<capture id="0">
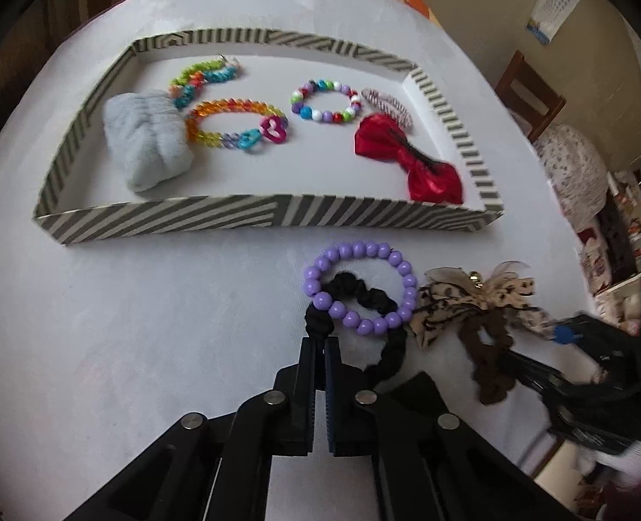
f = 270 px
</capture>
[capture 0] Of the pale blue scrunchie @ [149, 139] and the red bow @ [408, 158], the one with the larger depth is the red bow.
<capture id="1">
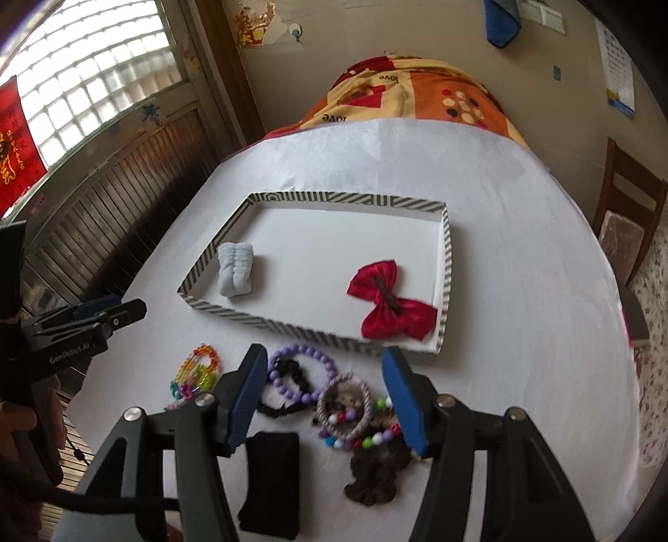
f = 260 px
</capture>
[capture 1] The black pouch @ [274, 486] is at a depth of 16 centimetres.
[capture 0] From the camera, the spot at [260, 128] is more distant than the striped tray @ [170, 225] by 5 centimetres.
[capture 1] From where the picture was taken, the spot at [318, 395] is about 23 centimetres away.
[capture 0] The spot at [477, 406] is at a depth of 15 centimetres.
